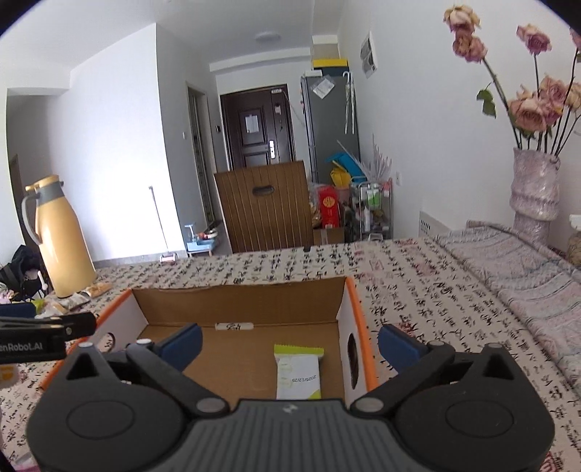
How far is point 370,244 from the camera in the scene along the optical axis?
598mm

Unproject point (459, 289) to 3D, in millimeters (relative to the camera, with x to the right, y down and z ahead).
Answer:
(272, 44, 378)

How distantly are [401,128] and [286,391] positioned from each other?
1.699 metres

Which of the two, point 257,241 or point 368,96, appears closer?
point 257,241

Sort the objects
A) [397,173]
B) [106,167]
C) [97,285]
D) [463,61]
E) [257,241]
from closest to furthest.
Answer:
[97,285] → [463,61] → [257,241] → [397,173] → [106,167]

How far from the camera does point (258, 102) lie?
4.026m

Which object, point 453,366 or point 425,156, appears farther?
point 425,156

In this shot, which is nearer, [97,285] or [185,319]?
[185,319]

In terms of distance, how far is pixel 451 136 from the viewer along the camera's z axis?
90.9 cm

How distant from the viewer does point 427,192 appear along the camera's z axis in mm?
1270

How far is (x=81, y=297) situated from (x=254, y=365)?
0.482 meters

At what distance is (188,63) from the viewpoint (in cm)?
268.1

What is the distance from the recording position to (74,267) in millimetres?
519

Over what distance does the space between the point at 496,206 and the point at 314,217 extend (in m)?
1.222

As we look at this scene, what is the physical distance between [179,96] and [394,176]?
2597 millimetres

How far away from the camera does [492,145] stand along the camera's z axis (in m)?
0.655

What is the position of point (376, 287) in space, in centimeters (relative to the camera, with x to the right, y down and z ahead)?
(13.8, 4.1, 42.9)

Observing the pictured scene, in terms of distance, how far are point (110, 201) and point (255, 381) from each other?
10.246 feet

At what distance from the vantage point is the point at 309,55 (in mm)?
3416

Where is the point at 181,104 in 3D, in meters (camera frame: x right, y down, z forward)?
(-1.319, -1.889, 2.630)

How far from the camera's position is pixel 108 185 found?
8.008ft

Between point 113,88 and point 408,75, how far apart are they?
2.834 metres

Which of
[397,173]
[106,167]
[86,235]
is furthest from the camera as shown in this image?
[86,235]
